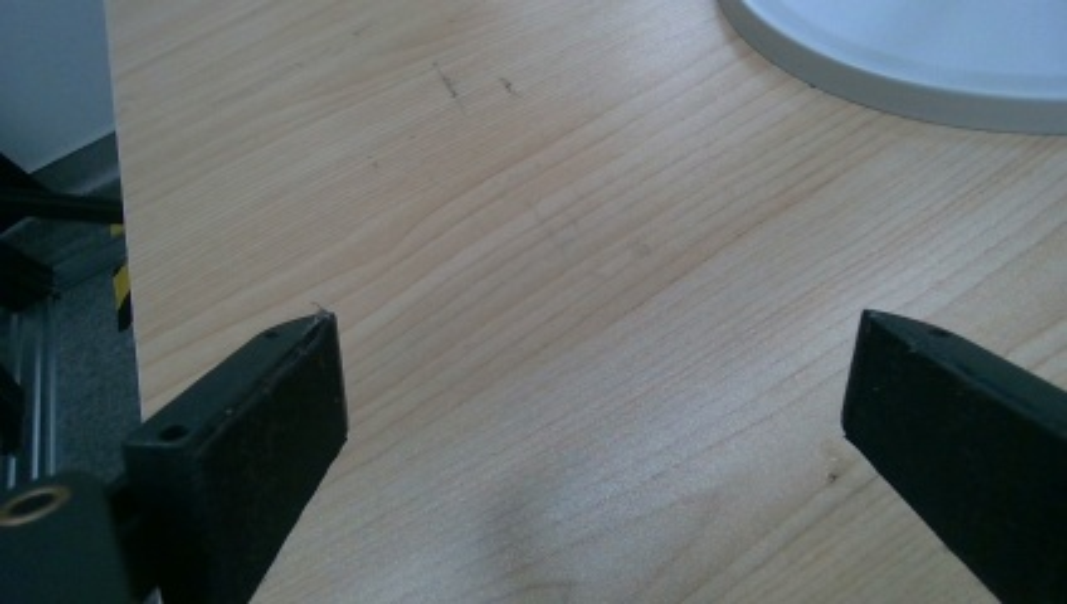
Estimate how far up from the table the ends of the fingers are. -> About 4.4 centimetres
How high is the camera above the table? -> About 14.6 centimetres
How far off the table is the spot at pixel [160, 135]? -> About 0.0 centimetres
